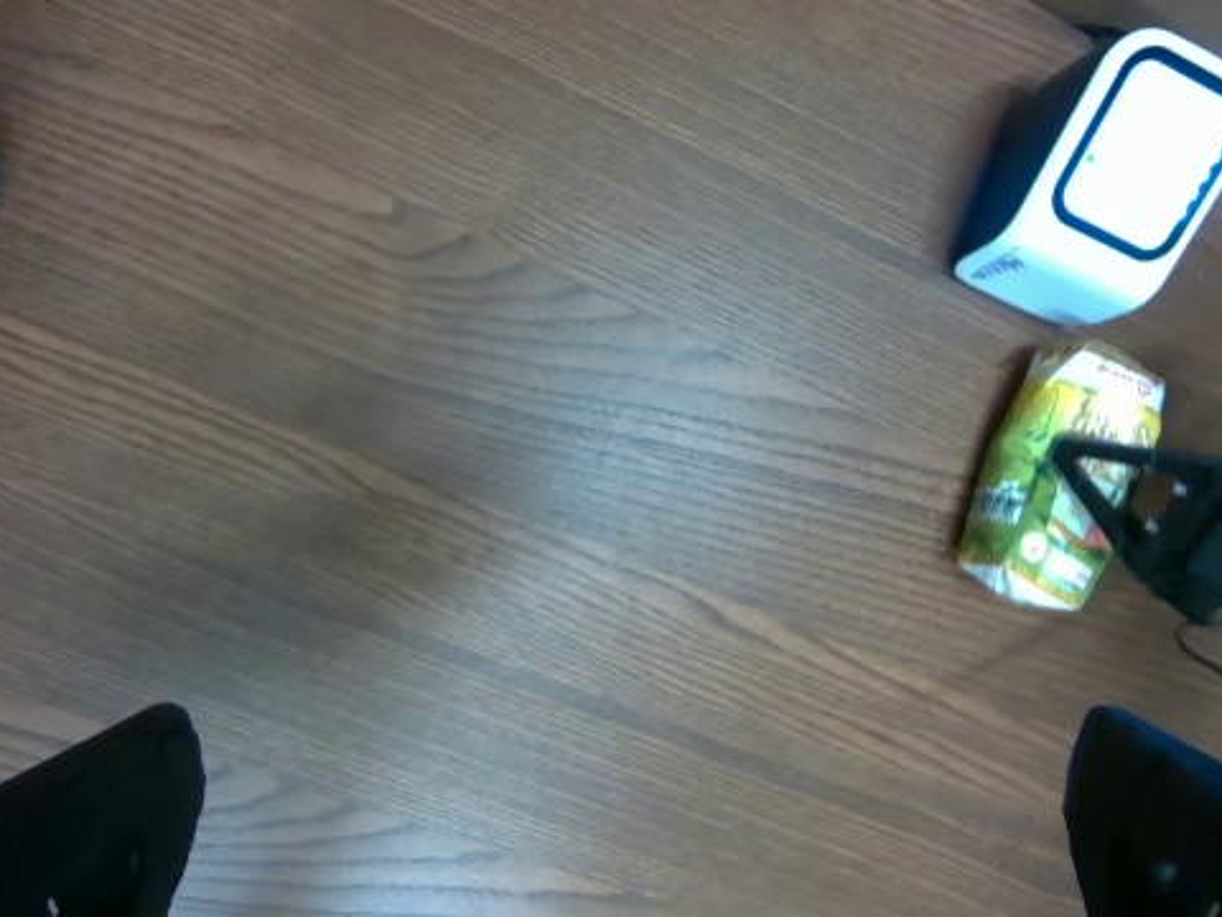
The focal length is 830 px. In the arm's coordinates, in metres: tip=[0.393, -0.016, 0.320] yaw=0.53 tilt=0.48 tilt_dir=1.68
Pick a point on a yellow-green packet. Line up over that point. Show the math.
Yellow-green packet: pixel (1032, 551)
Spot straight below the gripper: (481, 516)
Offset right in the picture ≈ 0.280 m
Offset up in the picture ≈ -0.017 m
Picture right, in the arm's axes = (cos(yaw), sin(yaw)) = (cos(0.53), sin(0.53)) = (0.863, 0.506)
Picture up, in the arm's axes = (-sin(yaw), cos(yaw)) = (-0.506, 0.863)
Move = offset right × picture right + offset up × picture up = 0.280 × (0.863, 0.506) + (-0.017) × (-0.506, 0.863) = (0.250, 0.127) m
Goal = tip + move = (0.393, -0.016) + (0.250, 0.127) = (0.643, 0.111) m
Distance to move = √(0.250² + 0.127²) = 0.280 m
Lined up to begin with (within 0.02 m)? 0.280 ≥ 0.02, so no
